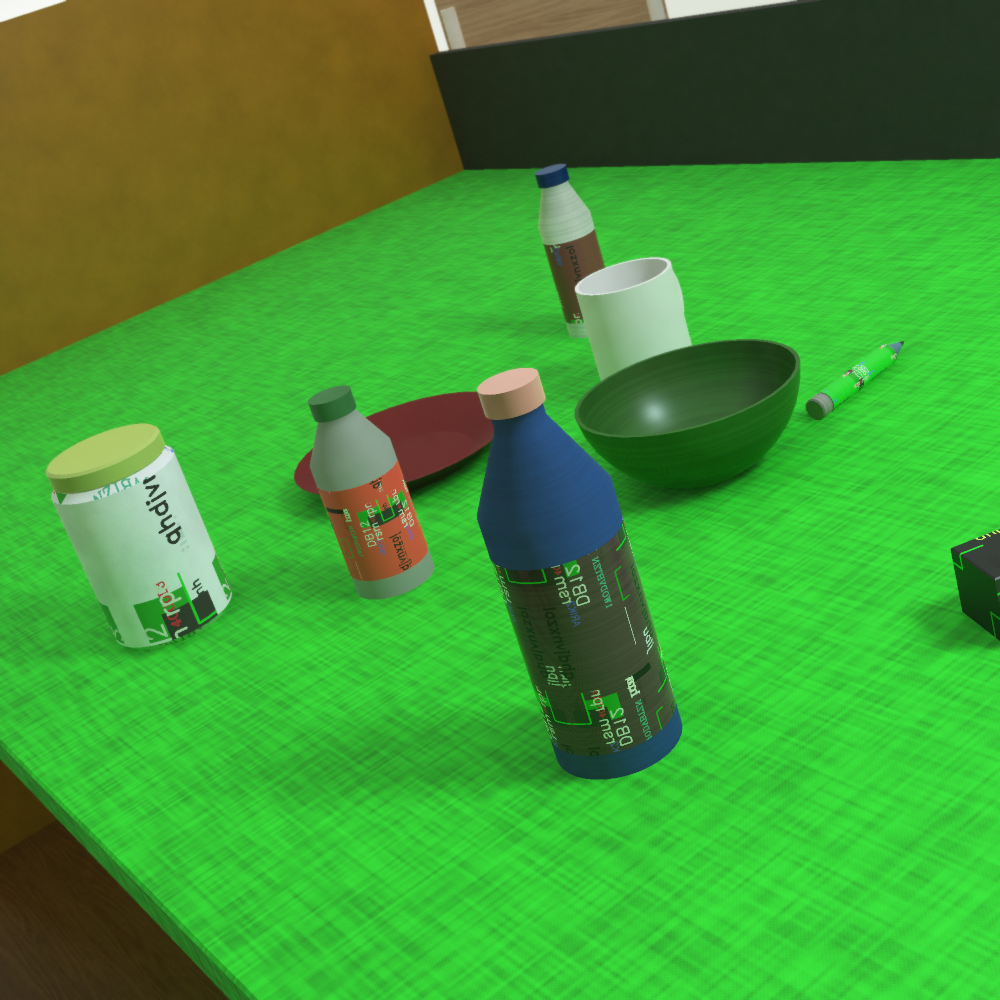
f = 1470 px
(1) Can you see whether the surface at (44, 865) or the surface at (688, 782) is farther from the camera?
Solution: surface at (44, 865)
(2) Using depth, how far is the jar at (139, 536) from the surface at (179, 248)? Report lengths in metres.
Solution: 1.18
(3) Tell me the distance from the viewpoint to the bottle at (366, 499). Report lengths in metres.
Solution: 0.98
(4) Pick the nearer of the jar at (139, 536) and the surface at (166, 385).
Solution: jar at (139, 536)
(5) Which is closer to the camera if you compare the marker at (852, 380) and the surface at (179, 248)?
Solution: marker at (852, 380)
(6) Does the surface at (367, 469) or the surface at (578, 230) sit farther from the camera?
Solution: surface at (578, 230)
